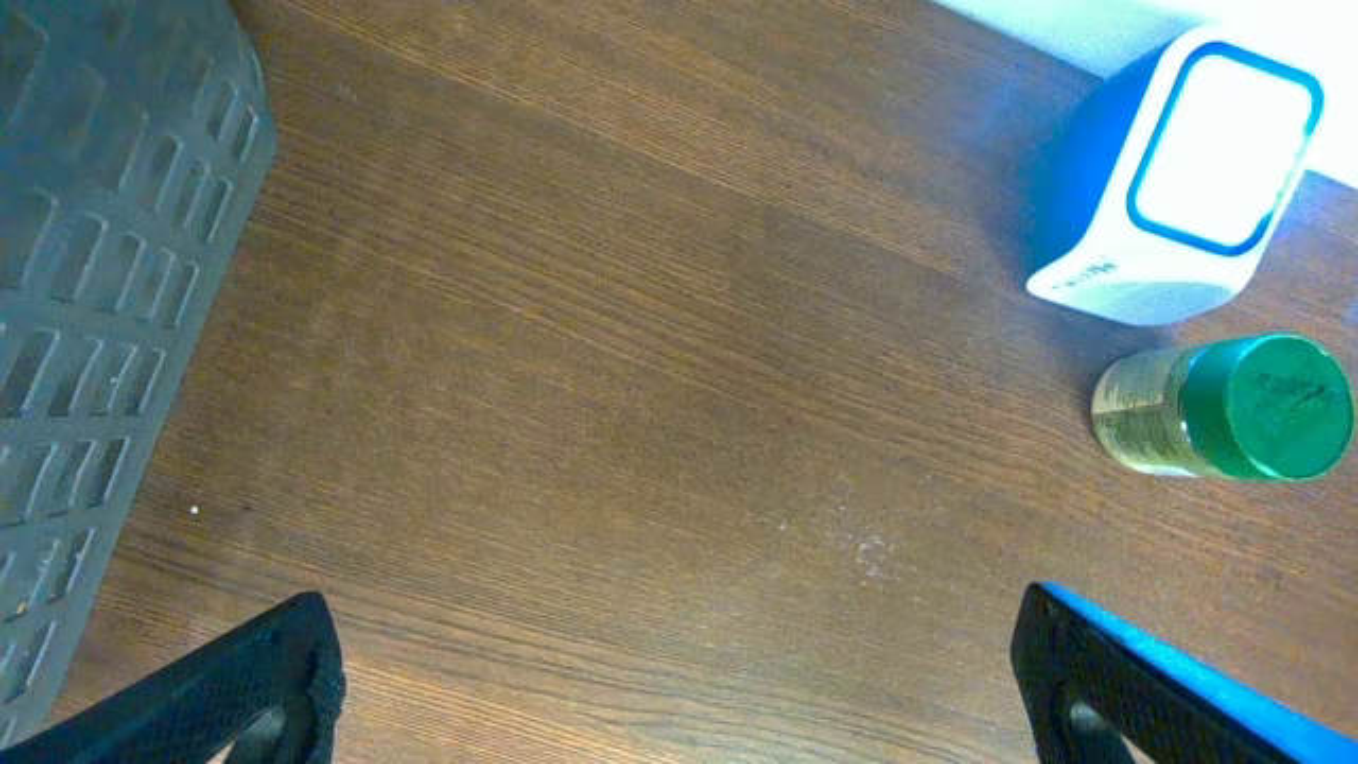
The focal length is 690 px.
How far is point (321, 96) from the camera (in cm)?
33.9
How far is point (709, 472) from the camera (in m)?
0.351
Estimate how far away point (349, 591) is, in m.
0.321
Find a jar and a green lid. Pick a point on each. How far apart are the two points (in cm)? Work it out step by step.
Jar: pixel (1223, 410), depth ≈ 29.9 cm
Green lid: pixel (1265, 400), depth ≈ 30.0 cm
Difference across the image ≈ 2.0 cm
Depth difference = 30.0 - 29.9 = 0.1 cm
Total distance = sqrt(difference across the image^2 + depth difference^2) = sqrt(2.0^2 + 0.1^2) = 2.0 cm
